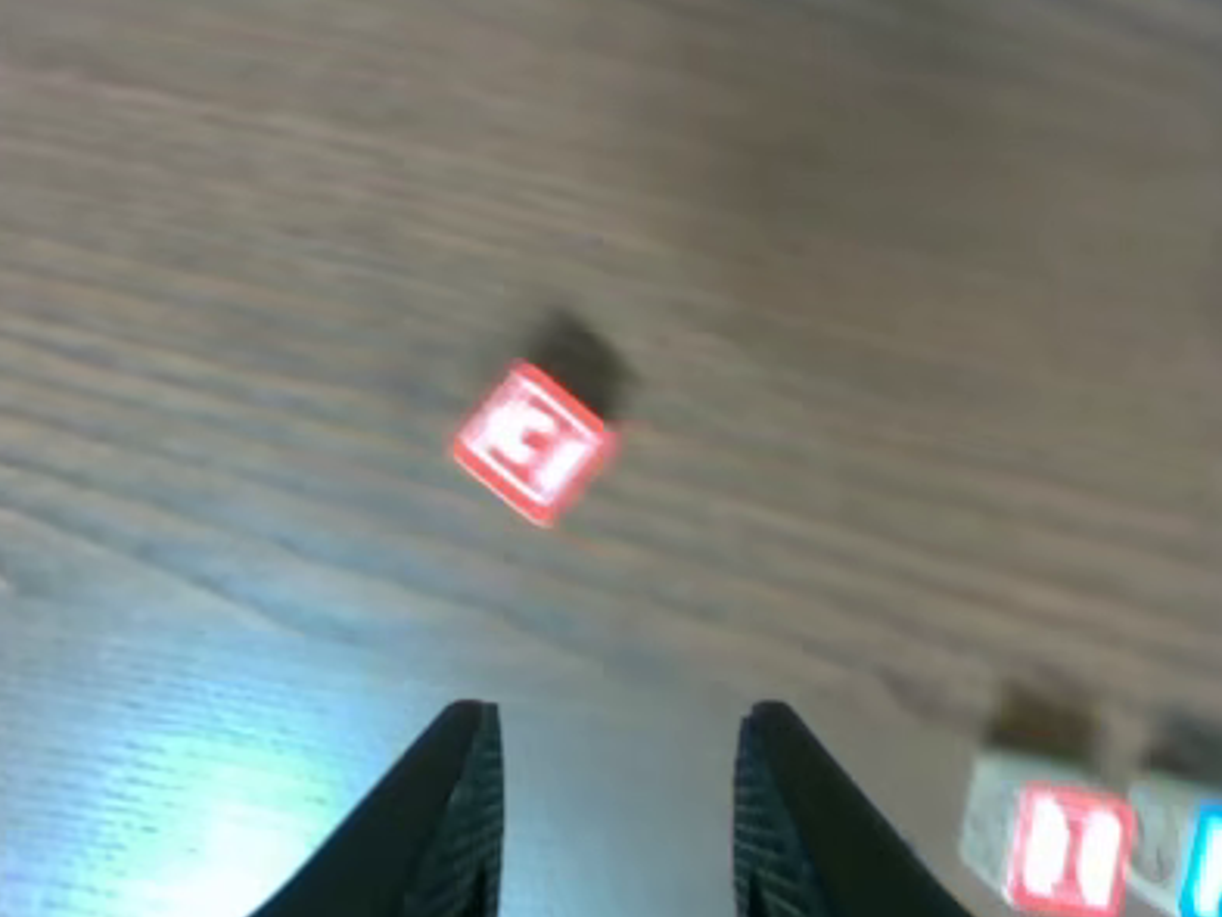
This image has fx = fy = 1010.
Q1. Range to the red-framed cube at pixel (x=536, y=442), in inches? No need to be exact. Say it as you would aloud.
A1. ten inches

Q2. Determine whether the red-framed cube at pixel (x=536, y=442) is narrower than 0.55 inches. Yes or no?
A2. no

